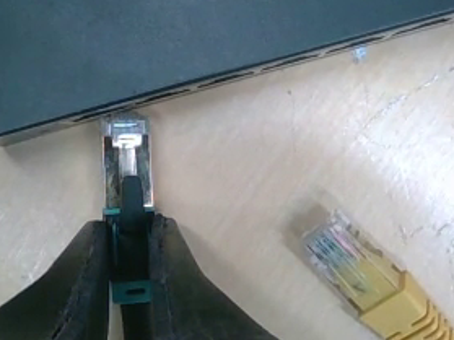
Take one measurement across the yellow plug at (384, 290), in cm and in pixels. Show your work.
True size ≈ 1.4 cm
Endpoints: (358, 317), (404, 271)
Size in the image = √((404 - 358)² + (317 - 271)²) = 65 px
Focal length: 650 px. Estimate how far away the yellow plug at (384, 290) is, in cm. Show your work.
Depth = focal length × true size / size in the image = 650 × 1.4 / 65 = 14.0 cm
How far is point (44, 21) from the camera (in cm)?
13.1
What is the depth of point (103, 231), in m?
0.135
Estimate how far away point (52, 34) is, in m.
0.131
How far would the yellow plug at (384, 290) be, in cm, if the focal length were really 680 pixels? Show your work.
Depth = focal length × true size / size in the image = 680 × 1.4 / 65 = 14.6 cm
